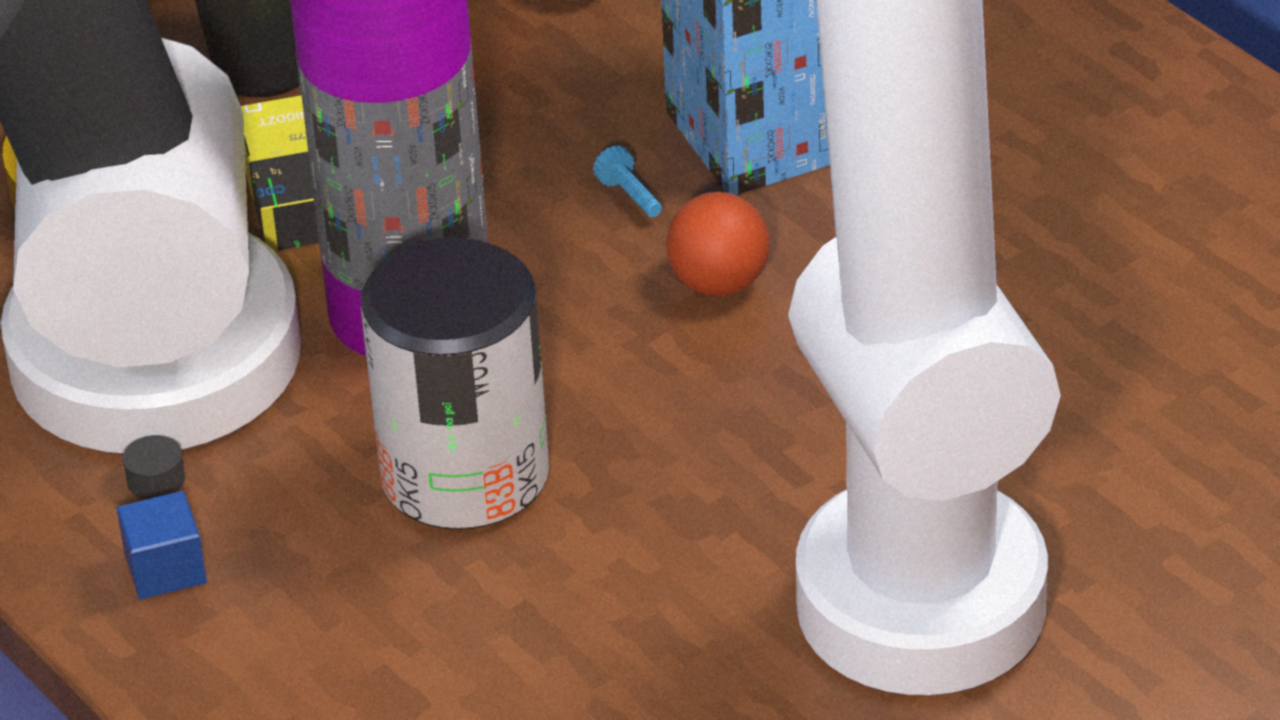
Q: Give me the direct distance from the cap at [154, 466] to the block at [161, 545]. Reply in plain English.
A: Just about 0.07m.
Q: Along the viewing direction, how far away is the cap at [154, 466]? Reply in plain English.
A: Estimated at 1.83m.
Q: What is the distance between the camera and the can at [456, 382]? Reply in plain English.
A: That's 1.76m.
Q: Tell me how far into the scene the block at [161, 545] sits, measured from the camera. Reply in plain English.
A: Estimated at 1.78m.
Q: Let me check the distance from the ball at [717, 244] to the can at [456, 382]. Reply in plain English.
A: About 0.19m apart.
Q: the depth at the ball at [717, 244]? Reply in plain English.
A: It's about 1.89m away.
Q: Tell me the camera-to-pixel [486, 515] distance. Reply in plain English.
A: Estimated at 1.81m.
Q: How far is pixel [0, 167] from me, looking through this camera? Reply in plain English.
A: The depth is 2.02m.
